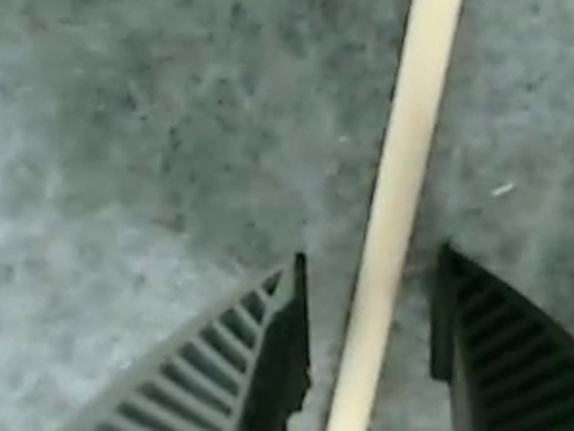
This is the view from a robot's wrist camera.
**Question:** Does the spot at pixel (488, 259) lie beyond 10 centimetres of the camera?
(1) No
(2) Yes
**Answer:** (2)

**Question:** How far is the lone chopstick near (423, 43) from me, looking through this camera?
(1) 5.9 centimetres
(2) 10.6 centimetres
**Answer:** (2)

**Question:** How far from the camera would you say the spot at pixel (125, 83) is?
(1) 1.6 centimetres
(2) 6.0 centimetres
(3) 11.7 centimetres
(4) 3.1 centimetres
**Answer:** (3)

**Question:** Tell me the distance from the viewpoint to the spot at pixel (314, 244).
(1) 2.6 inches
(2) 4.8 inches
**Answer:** (2)

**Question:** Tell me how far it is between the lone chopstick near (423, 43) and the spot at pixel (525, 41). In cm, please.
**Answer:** 1.3 centimetres

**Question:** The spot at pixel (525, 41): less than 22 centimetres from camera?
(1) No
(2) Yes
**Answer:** (2)

